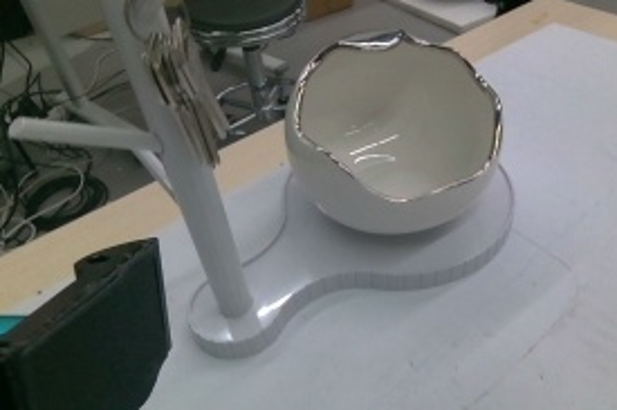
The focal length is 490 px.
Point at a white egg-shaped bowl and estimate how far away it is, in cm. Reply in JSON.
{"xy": [393, 106], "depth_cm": 34.7}
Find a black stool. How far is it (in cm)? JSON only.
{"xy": [243, 12], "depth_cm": 114.0}
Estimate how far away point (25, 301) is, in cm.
32.1
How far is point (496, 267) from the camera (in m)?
0.320
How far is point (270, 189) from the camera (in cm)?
37.9
